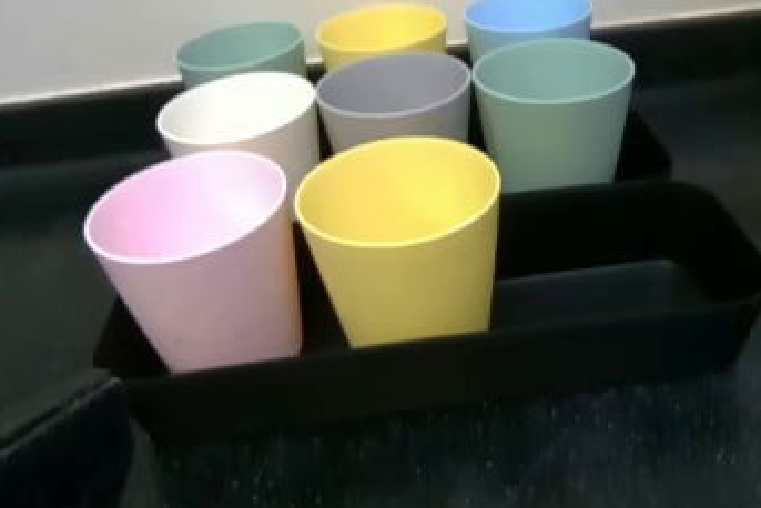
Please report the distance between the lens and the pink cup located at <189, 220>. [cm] 29.8cm.
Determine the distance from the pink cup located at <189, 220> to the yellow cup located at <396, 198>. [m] I'd say 0.086m.
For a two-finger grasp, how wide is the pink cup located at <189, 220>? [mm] Somewhere near 63mm.
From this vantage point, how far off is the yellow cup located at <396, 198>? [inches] 11.8in or so.
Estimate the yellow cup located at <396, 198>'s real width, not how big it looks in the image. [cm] That'd be about 6.4cm.
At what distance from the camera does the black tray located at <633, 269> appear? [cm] 34.3cm from the camera.
